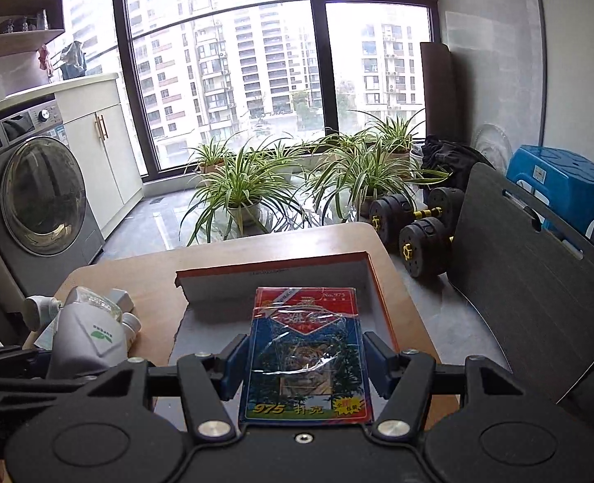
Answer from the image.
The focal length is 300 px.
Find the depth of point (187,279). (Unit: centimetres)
34.3 centimeters
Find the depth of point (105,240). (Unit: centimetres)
140.4 centimeters
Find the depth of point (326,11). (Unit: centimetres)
138.1 centimeters
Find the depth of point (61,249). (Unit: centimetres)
95.6 centimeters
